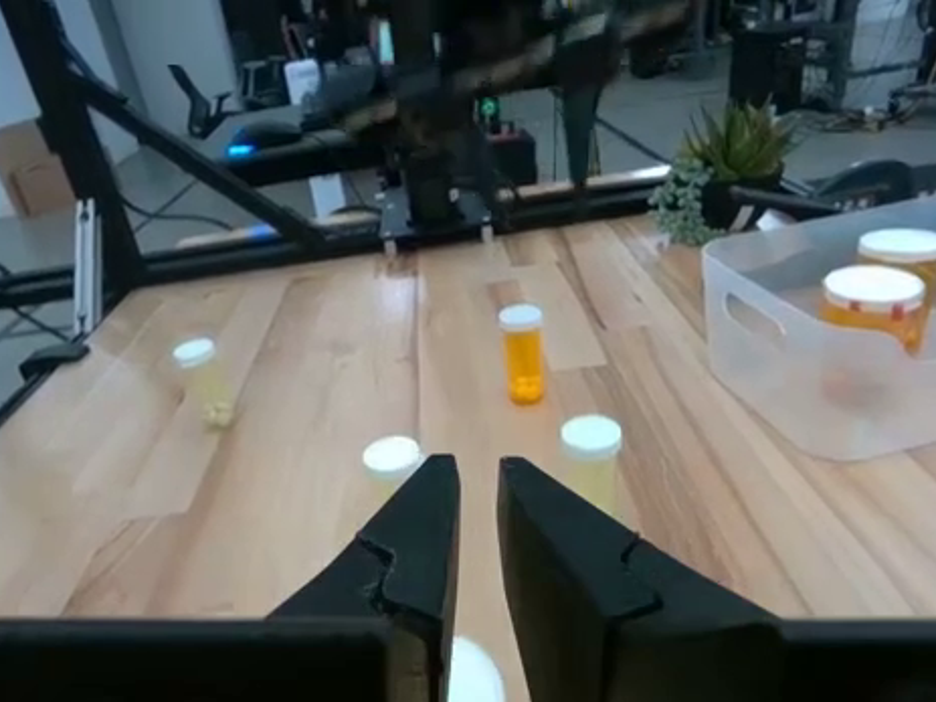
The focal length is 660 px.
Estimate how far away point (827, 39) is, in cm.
341.7
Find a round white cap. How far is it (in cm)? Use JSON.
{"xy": [882, 290], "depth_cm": 34.4}
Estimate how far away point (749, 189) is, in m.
0.568
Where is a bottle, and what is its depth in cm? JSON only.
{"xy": [518, 316], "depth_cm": 40.4}
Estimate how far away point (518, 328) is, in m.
0.400
